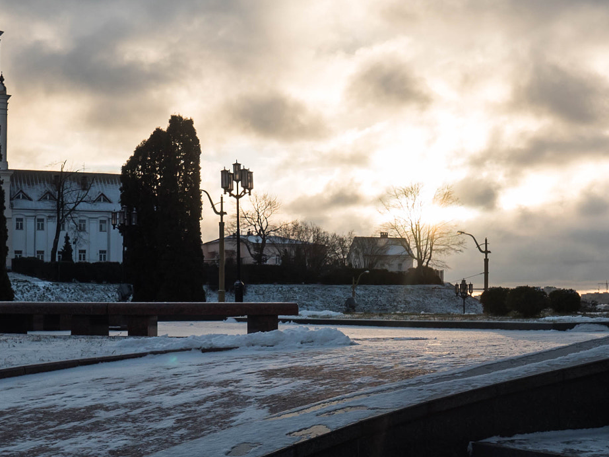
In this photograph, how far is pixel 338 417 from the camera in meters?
3.99

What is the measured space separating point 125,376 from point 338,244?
71347 millimetres

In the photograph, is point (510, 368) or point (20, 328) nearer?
point (510, 368)

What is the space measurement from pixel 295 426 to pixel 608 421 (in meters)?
1.80

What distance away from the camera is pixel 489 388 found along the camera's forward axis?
13.8ft

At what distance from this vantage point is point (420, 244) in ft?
215

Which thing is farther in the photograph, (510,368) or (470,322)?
(470,322)

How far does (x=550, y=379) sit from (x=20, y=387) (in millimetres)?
5350

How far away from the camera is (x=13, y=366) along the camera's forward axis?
897cm

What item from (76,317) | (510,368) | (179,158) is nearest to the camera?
(510,368)

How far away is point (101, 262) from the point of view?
7136 centimetres

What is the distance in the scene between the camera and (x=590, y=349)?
18.0ft

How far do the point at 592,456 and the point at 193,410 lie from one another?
3.04 m

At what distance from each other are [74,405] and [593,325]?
11.9 m

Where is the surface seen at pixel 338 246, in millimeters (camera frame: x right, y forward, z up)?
(3152, 79169, -1709)

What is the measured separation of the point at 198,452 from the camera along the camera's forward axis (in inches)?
142

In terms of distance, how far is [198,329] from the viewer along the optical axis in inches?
764

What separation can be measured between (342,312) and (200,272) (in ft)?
47.7

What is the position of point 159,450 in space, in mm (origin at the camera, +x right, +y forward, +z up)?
(-748, 4366, -1148)

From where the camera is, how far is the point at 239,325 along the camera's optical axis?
21.5 metres

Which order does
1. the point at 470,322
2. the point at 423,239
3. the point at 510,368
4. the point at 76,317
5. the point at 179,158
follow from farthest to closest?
the point at 423,239, the point at 179,158, the point at 470,322, the point at 76,317, the point at 510,368

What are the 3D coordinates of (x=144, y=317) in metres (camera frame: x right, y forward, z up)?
(-2.52, 13.56, -1.43)

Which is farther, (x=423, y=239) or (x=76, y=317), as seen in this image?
(x=423, y=239)
